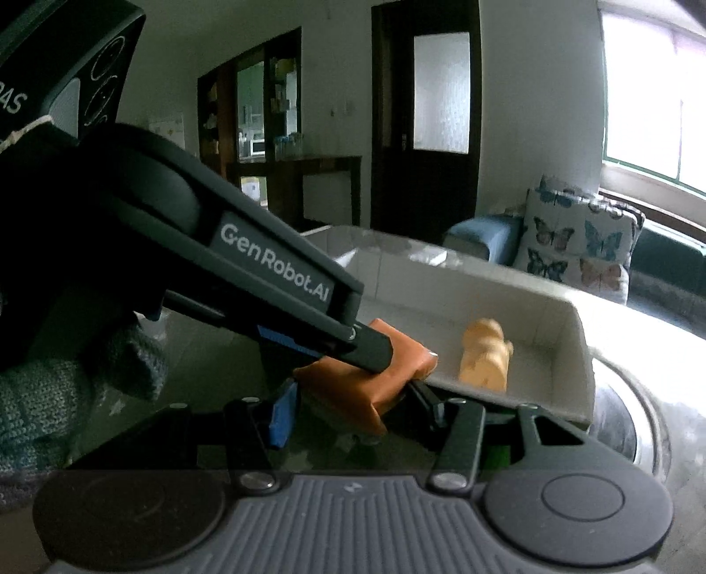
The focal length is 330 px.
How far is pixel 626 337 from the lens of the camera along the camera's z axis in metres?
0.359

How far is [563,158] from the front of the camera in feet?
4.723

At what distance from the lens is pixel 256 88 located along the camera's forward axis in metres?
3.154

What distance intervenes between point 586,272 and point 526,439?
154.4 centimetres

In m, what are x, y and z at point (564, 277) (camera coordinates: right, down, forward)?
(0.966, -0.127, 1.271)

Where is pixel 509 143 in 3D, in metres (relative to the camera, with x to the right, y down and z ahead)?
(0.933, -0.958, 1.618)

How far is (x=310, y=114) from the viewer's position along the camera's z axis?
2513 millimetres

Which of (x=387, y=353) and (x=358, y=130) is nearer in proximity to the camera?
(x=387, y=353)

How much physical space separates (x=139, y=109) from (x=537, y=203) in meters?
4.299

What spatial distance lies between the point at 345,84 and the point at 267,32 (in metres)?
1.359

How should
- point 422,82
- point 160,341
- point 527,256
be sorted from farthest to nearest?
point 422,82
point 527,256
point 160,341

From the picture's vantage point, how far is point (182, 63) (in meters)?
3.045

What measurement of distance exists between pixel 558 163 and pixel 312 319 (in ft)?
6.536

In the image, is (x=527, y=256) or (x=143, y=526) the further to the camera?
(x=527, y=256)

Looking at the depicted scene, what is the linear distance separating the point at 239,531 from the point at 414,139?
2698mm

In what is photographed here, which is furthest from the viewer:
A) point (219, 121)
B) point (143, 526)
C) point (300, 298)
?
point (219, 121)

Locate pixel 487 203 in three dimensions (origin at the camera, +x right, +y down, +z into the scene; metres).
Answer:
(0.839, -0.630, 1.851)

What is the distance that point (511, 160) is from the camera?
165.0cm

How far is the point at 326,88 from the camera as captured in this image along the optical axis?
7.583ft

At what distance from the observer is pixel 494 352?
10.08 inches

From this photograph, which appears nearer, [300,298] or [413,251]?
[300,298]

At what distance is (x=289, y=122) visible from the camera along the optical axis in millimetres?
2888

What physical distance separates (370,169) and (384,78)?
0.751 m
